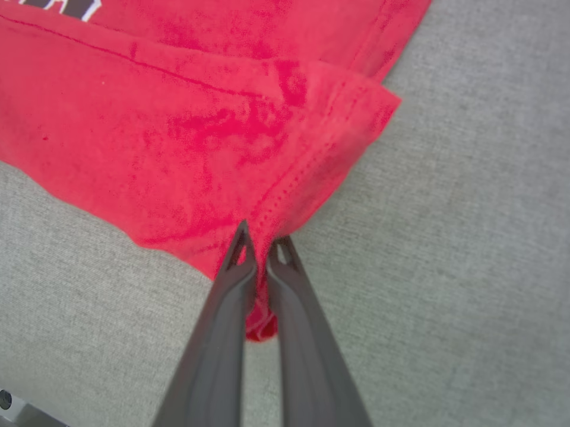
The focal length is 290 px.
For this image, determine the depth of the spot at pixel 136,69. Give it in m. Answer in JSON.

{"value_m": 0.130}

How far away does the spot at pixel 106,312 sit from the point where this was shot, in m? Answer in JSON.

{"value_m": 0.138}

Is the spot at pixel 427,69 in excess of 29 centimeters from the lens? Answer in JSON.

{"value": false}

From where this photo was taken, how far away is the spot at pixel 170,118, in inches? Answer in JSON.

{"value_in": 5.1}

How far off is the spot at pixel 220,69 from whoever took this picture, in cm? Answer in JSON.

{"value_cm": 12.7}

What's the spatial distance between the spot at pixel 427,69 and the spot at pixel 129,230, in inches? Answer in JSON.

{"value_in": 6.0}

